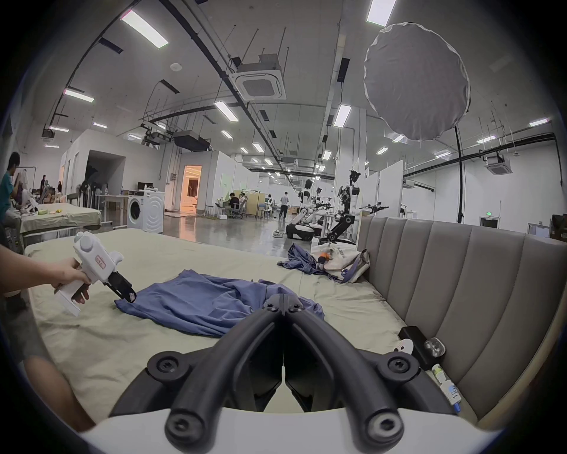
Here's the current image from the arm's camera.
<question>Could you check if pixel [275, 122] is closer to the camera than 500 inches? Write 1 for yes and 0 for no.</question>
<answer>1</answer>
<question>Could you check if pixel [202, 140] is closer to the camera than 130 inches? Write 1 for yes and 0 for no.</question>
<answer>0</answer>
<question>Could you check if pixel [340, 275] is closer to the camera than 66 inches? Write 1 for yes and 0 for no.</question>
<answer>1</answer>
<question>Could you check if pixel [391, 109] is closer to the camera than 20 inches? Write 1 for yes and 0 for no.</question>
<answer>0</answer>
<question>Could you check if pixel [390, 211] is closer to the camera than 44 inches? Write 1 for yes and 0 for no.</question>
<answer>0</answer>
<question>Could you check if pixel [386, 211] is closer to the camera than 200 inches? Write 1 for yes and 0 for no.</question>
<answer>1</answer>
